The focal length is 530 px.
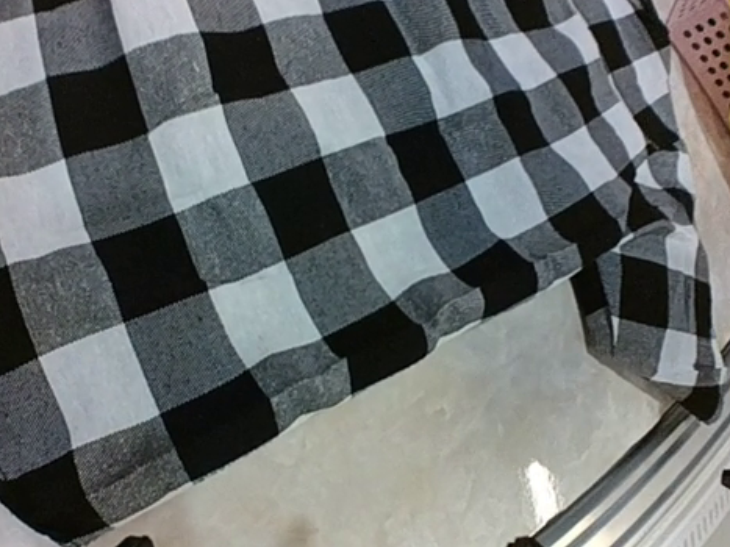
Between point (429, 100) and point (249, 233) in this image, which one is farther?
point (429, 100)

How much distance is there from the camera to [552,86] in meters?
0.333

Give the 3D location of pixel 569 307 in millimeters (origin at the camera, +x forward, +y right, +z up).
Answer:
(315, 127, -20)

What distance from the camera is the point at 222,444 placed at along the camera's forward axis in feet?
0.627

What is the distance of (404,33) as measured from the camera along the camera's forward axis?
11.18 inches

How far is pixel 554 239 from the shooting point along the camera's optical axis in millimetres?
293

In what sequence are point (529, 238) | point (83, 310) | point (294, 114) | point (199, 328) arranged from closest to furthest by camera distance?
point (83, 310) → point (199, 328) → point (294, 114) → point (529, 238)

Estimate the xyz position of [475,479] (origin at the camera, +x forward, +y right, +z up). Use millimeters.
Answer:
(268, 61, -110)

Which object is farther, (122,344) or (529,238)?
(529,238)

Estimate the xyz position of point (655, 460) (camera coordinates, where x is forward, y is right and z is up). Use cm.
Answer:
(33.5, 21.5, -13.3)

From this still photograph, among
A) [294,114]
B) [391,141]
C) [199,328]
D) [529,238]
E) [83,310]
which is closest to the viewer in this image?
[83,310]

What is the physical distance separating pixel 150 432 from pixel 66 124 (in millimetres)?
136

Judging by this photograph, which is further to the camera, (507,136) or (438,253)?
(507,136)

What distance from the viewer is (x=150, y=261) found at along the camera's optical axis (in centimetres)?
21.0

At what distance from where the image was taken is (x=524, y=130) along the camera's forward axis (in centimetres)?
30.8

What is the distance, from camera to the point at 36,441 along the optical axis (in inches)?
6.71

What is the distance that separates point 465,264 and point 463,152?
0.216 feet

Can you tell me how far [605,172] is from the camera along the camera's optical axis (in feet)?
1.065

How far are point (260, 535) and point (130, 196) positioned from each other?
0.161 m

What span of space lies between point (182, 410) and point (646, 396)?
310 mm

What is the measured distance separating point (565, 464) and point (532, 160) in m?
0.185

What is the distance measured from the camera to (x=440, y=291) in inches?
9.90

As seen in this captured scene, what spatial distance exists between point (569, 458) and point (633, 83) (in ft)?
0.978
